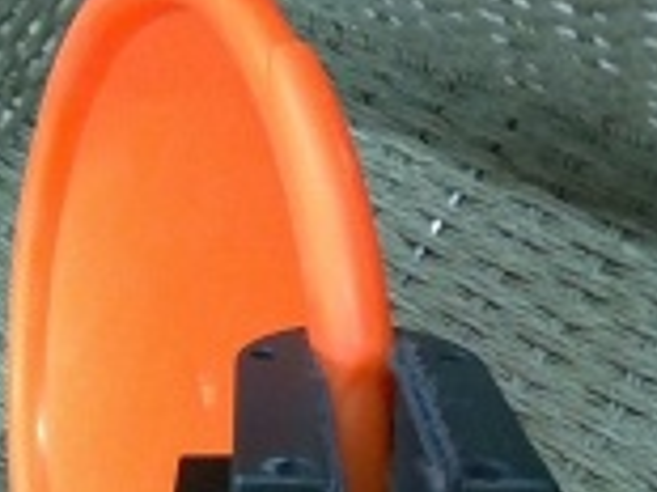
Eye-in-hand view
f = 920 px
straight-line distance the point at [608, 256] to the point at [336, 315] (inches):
8
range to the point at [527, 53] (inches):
11
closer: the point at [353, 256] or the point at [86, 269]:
point at [353, 256]
